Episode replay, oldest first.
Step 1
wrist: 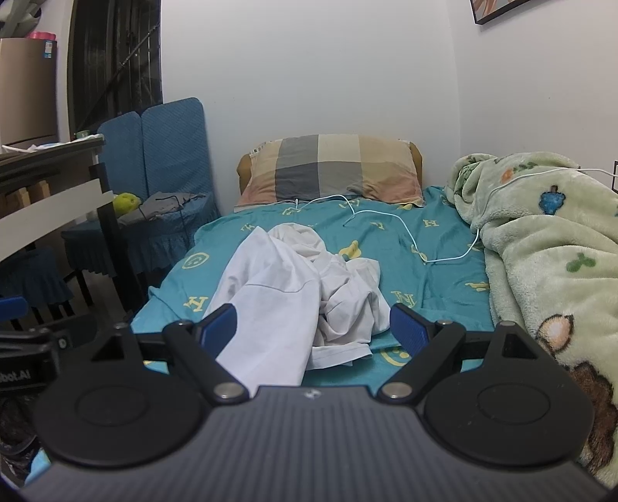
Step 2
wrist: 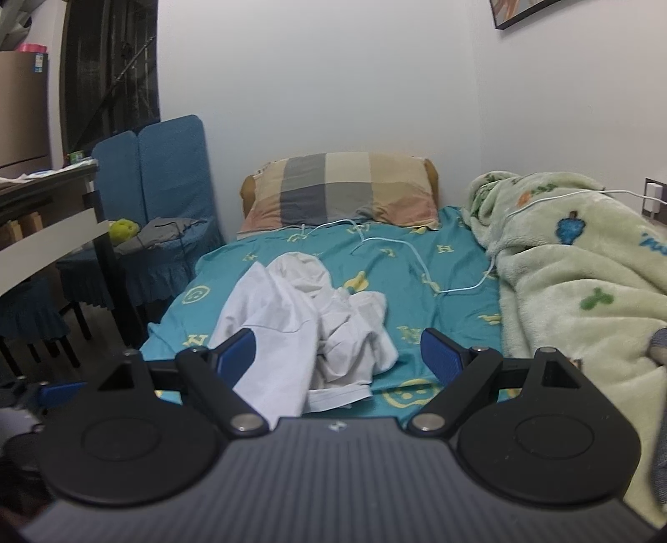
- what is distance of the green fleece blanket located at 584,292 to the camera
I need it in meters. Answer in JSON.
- {"value_m": 0.275}
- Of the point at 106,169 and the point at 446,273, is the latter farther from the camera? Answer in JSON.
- {"value": false}
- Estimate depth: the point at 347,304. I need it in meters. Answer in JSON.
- {"value_m": 0.495}
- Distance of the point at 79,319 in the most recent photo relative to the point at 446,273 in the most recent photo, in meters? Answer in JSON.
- {"value_m": 1.632}
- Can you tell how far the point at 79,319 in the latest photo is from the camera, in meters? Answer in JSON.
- {"value_m": 1.125}
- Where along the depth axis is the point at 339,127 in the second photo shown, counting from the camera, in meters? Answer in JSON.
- {"value_m": 1.309}
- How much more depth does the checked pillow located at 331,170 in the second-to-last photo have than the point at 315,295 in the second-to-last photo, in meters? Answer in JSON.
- {"value_m": 0.753}
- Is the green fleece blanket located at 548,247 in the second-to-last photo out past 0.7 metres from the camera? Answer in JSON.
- {"value": false}
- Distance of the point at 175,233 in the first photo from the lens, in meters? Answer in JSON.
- {"value_m": 1.084}
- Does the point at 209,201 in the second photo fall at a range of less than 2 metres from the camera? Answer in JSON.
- {"value": true}
